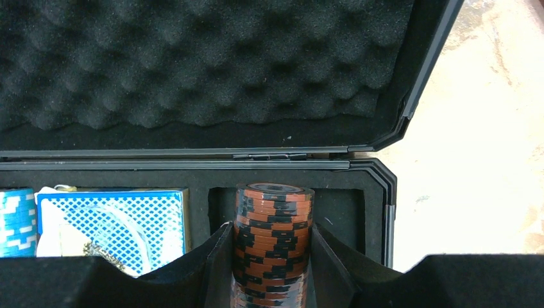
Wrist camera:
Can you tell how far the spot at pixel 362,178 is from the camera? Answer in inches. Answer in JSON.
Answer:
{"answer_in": 6.3}
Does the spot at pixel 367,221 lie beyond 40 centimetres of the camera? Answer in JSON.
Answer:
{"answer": false}
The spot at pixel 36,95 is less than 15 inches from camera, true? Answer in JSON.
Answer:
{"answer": true}
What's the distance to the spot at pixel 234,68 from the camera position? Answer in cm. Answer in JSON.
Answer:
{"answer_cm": 13.9}
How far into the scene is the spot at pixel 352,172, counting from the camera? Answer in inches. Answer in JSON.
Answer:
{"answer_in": 6.3}
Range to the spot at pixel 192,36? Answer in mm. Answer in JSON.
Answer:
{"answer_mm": 126}
